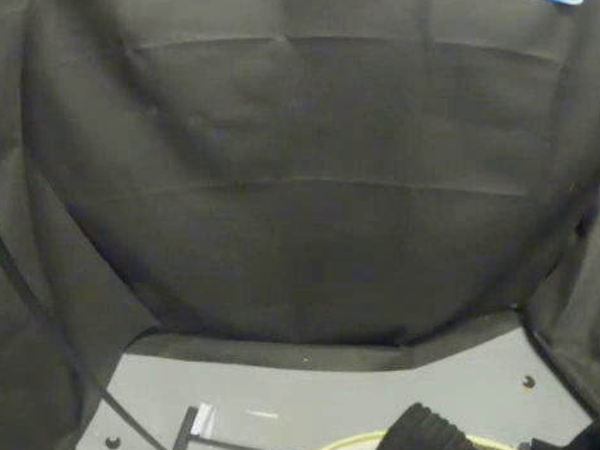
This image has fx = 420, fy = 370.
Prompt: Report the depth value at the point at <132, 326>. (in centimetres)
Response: roughly 112.3 centimetres

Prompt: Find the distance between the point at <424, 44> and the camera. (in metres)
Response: roughly 0.747 metres

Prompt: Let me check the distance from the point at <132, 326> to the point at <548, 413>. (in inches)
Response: roughly 48.6 inches

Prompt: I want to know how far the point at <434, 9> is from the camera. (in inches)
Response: roughly 27.9 inches

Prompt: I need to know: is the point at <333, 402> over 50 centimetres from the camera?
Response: yes

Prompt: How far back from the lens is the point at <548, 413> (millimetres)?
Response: roughly 843 millimetres

